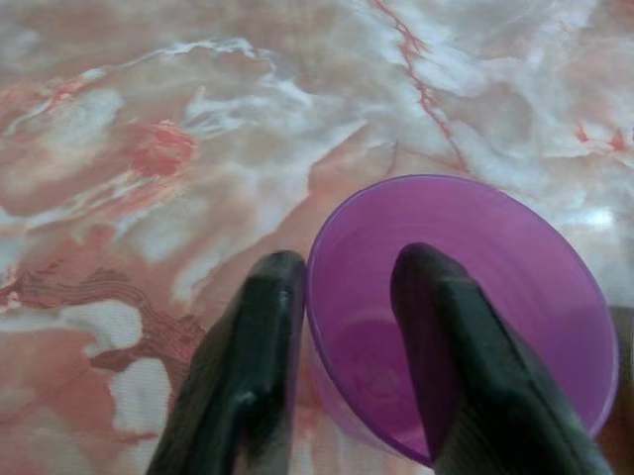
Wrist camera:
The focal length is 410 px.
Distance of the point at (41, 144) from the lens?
The camera sees the point at (41, 144) at a depth of 222 millimetres.
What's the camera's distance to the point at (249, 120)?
From the lens, the point at (249, 120) is about 244 millimetres away.
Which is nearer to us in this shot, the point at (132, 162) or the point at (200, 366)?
In this photo, of the point at (132, 162) and the point at (200, 366), the one closer to the camera is the point at (200, 366).
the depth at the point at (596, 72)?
The point at (596, 72) appears at a camera distance of 306 millimetres.
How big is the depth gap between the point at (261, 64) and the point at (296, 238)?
Behind the point at (296, 238), at a greater camera distance, sits the point at (261, 64), by 76 millimetres.
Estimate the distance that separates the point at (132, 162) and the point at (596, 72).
distance from the point at (132, 162) to the point at (596, 72) is roughly 337 millimetres
